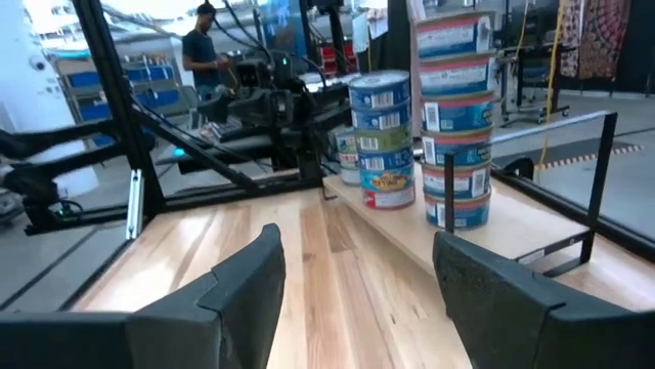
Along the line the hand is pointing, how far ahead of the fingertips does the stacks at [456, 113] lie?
It's 27.5cm.
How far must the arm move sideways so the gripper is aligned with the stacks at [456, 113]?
About 12.5cm to the right.
